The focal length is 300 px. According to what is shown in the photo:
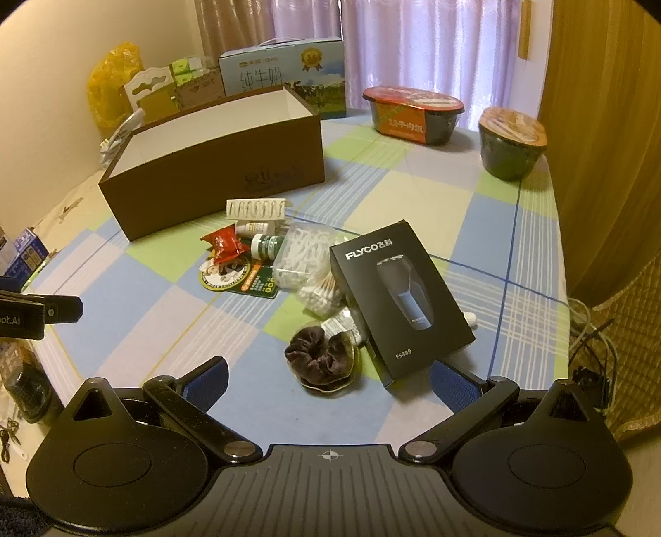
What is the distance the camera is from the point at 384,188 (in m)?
0.458

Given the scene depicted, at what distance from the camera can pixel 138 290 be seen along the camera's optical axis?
1.155ft

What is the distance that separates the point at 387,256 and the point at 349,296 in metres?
0.048

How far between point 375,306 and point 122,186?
38.6cm

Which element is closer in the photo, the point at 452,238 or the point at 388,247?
the point at 388,247

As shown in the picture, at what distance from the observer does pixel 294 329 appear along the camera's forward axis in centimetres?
30.4

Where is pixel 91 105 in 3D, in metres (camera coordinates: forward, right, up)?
(1.024, -1.210, 0.925)

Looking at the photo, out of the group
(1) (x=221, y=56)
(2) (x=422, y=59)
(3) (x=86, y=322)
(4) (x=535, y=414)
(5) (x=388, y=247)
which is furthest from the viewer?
(2) (x=422, y=59)

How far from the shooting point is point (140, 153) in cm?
52.3

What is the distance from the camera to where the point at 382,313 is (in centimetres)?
24.0

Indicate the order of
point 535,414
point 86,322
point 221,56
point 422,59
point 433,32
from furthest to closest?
point 422,59 > point 433,32 > point 221,56 > point 86,322 > point 535,414

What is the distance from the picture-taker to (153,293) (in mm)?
346

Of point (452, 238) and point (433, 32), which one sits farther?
point (433, 32)

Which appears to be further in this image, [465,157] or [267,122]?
[267,122]

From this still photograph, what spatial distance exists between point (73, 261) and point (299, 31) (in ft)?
5.113

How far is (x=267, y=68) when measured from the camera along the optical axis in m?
0.540

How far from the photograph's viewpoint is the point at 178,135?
0.536 m

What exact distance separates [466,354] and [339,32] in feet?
5.219

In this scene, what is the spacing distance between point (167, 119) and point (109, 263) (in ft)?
1.068

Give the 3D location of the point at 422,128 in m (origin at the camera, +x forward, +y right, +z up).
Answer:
(0.518, 0.186, 0.302)

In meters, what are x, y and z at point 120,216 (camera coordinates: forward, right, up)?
(0.385, -0.316, 0.104)

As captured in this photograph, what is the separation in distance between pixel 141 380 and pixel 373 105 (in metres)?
0.599

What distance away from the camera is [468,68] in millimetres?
1029
